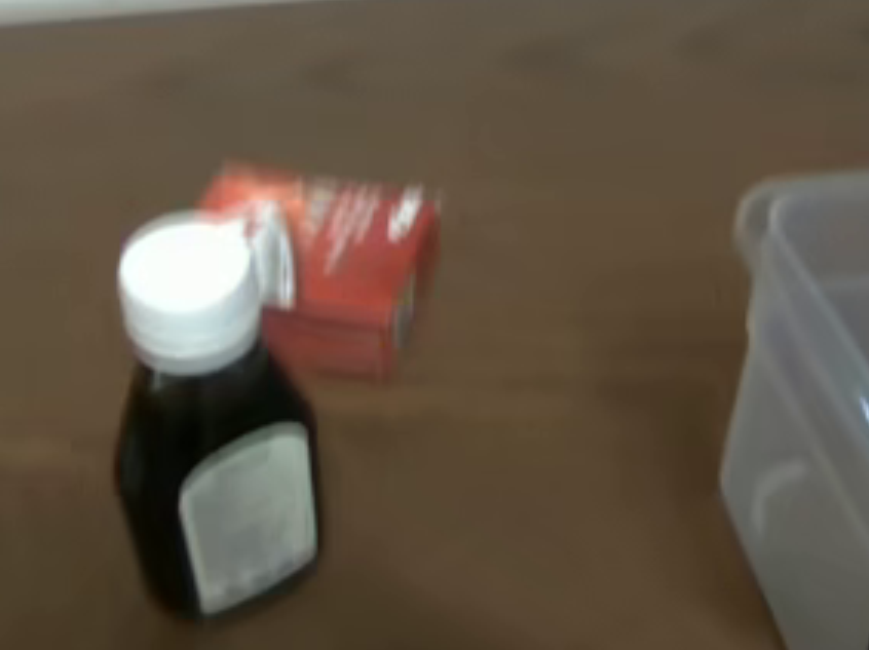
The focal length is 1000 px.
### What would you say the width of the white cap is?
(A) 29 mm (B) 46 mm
(A)

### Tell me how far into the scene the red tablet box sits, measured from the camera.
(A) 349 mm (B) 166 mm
(A)

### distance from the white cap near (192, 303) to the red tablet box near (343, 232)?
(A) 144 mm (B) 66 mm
(A)

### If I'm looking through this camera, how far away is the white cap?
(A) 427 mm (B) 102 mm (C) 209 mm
(C)

